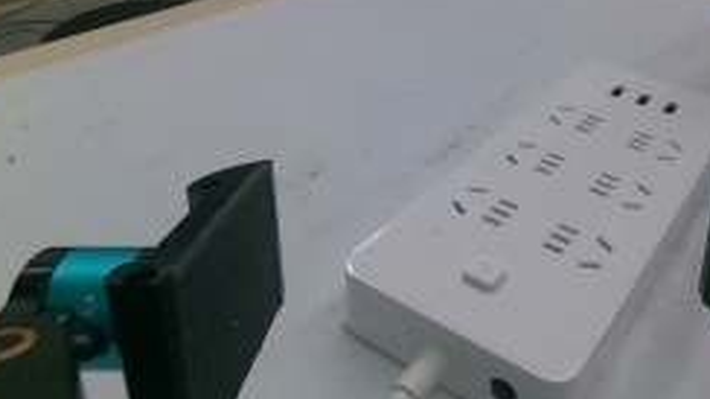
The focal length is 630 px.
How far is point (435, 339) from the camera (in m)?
0.20
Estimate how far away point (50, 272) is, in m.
0.08
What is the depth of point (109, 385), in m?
0.21
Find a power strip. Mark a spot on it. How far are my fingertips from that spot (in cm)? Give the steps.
Where the fingertips would meet: at (493, 206), depth ~ 11.2 cm
Power strip: at (501, 275), depth ~ 21.2 cm
Forward = object depth - fingertip depth = 21.2 - 11.2 = 10.0 cm
Right of the fingertips ~ 1.2 cm
Down from the fingertips ~ 2.5 cm
Straight-line distance = sqrt(forward**2 + right**2 + down**2) = sqrt(10.0**2 + 1.2**2 + 2.5**2) = 10.4 cm
